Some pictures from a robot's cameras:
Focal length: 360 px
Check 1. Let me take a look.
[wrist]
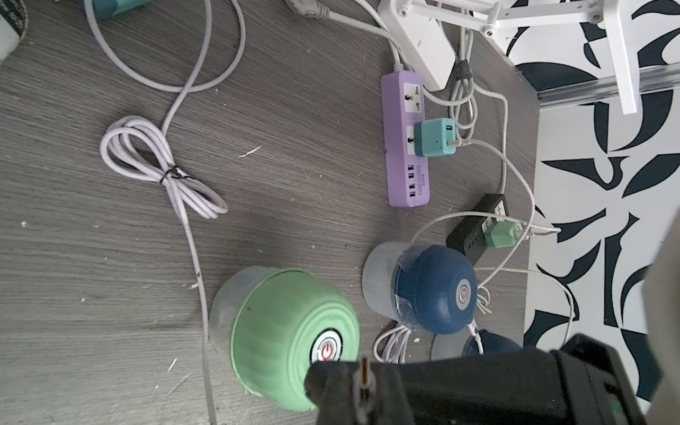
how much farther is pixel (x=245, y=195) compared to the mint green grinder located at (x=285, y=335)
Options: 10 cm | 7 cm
10 cm
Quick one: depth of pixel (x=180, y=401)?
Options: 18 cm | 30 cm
30 cm
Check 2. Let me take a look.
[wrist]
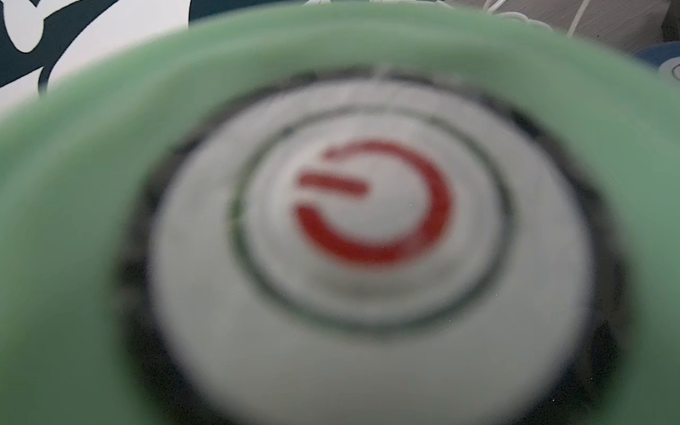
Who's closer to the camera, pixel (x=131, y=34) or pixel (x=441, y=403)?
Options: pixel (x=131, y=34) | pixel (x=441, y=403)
pixel (x=441, y=403)
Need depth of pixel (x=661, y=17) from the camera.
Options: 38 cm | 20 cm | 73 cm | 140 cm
38 cm
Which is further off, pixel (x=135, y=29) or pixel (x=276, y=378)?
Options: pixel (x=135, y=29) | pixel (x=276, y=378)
pixel (x=135, y=29)
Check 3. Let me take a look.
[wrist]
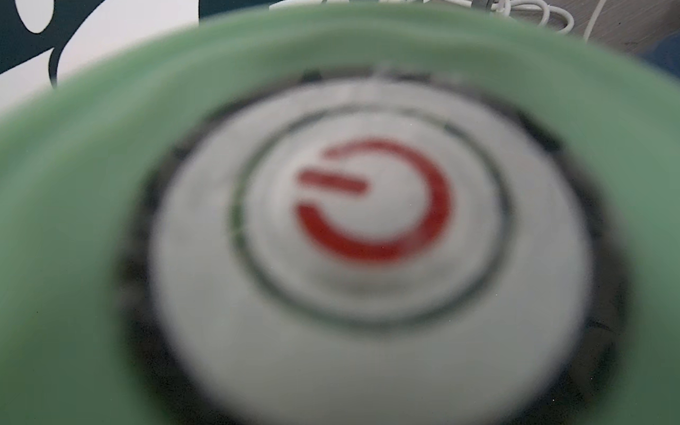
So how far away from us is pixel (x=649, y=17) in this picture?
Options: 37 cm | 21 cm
37 cm
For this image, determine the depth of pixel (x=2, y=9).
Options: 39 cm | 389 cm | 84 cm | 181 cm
39 cm
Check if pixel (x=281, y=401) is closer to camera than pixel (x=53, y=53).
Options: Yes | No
Yes
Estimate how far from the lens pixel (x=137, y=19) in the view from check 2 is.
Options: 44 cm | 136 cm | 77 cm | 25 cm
44 cm
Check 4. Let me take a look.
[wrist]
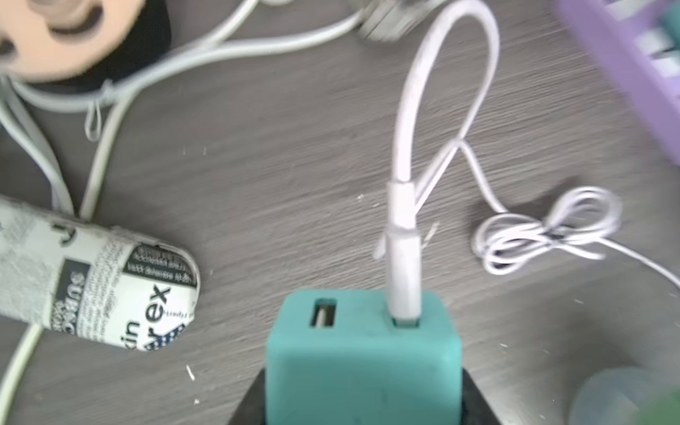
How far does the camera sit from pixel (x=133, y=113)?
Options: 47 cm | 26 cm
26 cm
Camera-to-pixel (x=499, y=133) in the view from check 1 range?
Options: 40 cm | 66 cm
66 cm
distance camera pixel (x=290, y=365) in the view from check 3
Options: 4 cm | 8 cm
8 cm
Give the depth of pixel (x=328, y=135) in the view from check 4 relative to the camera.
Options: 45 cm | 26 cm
26 cm
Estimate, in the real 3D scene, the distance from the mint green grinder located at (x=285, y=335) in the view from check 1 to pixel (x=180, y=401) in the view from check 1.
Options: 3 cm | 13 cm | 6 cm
13 cm
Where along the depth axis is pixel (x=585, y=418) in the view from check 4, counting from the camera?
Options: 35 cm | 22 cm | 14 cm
22 cm
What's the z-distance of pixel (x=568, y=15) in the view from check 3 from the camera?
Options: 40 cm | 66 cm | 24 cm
40 cm
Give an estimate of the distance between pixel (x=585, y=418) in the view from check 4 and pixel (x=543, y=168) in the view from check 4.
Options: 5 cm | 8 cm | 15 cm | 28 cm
15 cm
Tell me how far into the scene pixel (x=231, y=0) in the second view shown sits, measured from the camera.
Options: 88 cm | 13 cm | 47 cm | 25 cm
47 cm
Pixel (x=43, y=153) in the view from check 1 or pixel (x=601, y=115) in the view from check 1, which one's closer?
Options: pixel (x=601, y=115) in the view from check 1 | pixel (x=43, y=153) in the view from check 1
pixel (x=43, y=153) in the view from check 1
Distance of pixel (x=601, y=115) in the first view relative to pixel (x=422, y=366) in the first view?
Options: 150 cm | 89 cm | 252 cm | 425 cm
89 cm
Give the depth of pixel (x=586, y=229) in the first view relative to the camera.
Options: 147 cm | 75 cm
75 cm
